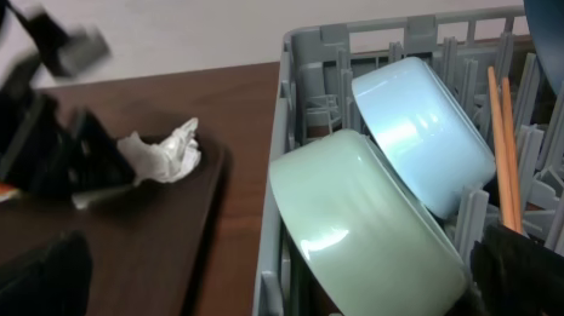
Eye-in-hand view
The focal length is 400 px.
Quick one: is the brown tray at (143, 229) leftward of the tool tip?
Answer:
yes
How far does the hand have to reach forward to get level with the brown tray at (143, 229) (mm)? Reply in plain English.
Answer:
For the fingertips to be even with the brown tray at (143, 229), the arm must advance 194 millimeters.
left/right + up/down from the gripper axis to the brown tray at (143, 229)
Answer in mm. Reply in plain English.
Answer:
The sideways and vertical offset from the gripper's axis to the brown tray at (143, 229) is 116 millimeters left and 157 millimeters down.
